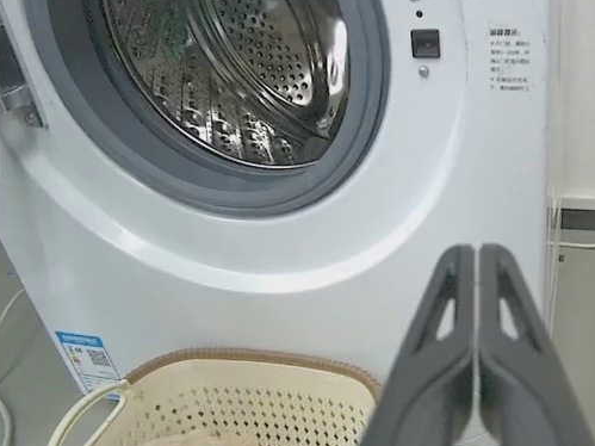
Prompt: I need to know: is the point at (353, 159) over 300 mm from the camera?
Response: Yes.

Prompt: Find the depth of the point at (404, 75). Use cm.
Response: Looking through the camera, the point at (404, 75) is about 46.8 cm away.

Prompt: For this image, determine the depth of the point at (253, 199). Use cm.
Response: Looking through the camera, the point at (253, 199) is about 60.3 cm away.

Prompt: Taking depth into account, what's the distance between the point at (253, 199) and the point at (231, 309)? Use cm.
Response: In the real scene, the point at (253, 199) and the point at (231, 309) are separated by 13.5 cm, point to point.

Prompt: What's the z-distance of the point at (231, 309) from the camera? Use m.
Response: From where the picture was taken, the point at (231, 309) is about 0.667 m away.

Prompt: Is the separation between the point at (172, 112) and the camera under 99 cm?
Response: Yes.

